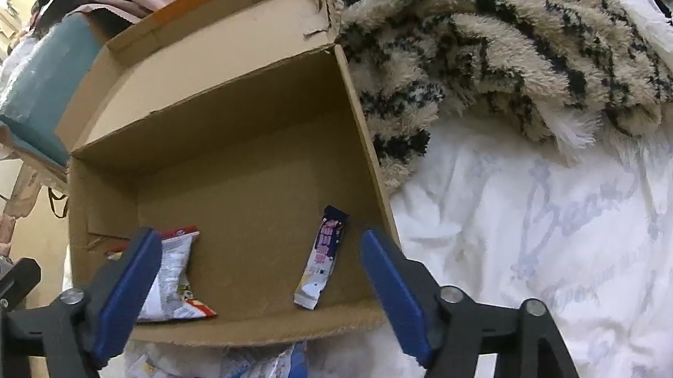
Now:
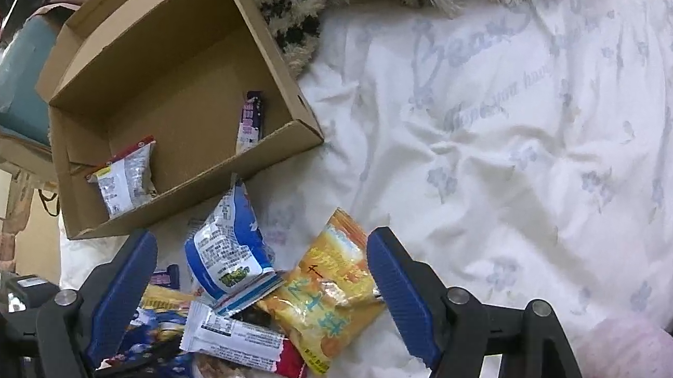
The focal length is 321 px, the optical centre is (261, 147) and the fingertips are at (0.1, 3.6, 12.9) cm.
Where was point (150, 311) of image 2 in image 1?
out of view
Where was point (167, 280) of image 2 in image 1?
out of view
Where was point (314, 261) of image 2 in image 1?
out of view
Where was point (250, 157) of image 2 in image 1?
[320, 316]
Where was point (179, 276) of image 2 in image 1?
out of view
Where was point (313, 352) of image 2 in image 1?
out of view
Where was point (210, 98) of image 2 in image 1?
[279, 199]
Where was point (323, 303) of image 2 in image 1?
out of view
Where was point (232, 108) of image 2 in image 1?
[304, 222]
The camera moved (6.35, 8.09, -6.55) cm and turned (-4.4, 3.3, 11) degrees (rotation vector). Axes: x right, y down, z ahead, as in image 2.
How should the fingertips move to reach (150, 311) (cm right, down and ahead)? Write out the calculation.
Match in image 1: out of view, so can't triangulate
Estimated depth ≈ 27.0 cm
Right of the camera ≈ -10.8 cm
Down from the camera ≈ 16.0 cm
From the fingertips = (right, down, depth) - fingertips = (-10.8, 16.0, 27.0) - (0.1, 3.6, 12.9) = (-10.9, 12.4, 14.1) cm
Would the fingertips close on that exact spot? no
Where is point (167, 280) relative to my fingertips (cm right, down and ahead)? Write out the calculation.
Match in image 1: out of view, so can't triangulate
Estimated depth ≈ 30.9 cm
Right of the camera ≈ -10.0 cm
Down from the camera ≈ 14.1 cm
From the fingertips = (right, down, depth) - fingertips = (-10.0, 14.1, 30.9) - (0.1, 3.6, 12.9) = (-10.1, 10.5, 18.0) cm
Would the fingertips close on that exact spot? no
